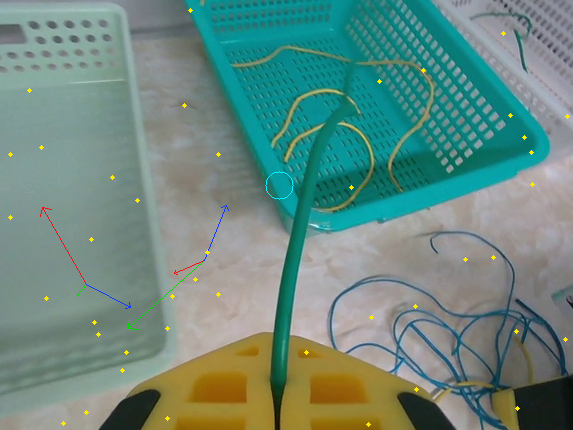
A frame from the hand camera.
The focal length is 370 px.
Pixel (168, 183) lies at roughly 35.9cm from the camera.
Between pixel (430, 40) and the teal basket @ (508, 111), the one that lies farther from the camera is pixel (430, 40).
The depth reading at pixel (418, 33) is 41.7cm.
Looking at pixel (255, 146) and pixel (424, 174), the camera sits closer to pixel (255, 146).
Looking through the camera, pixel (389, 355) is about 32.0cm away.
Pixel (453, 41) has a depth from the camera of 38.3cm.
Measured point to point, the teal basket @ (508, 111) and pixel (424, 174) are 10.2cm apart.
